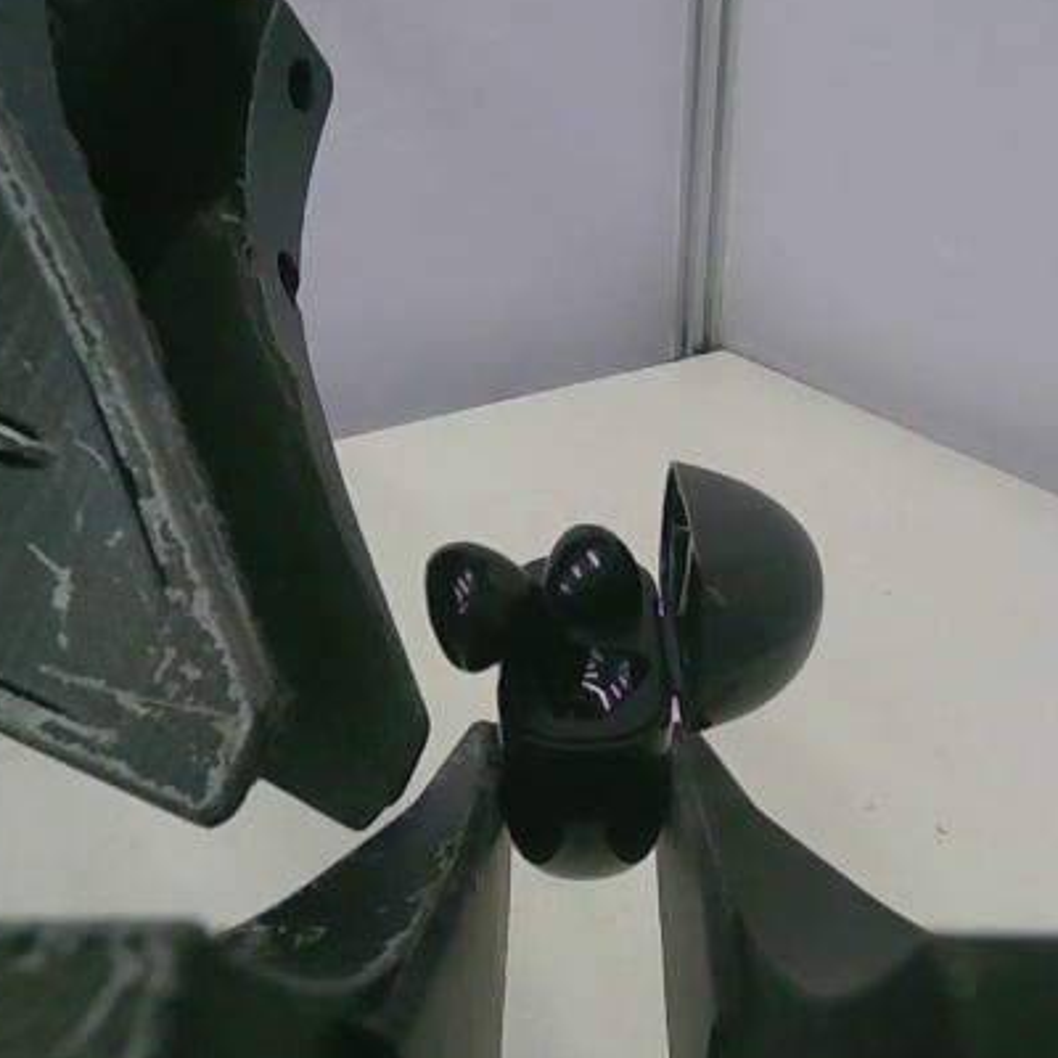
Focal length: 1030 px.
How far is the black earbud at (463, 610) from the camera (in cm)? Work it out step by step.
Real size ≈ 1.3 cm
Endpoints: (442, 643), (499, 557)
Apparent size = √((499 - 442)² + (643 - 557)²) = 103 px
Depth = focal length · real size / apparent size = 1030 · 1.3 / 103 = 13.0 cm
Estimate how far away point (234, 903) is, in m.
0.366
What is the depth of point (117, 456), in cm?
9.2
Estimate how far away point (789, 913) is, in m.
0.082
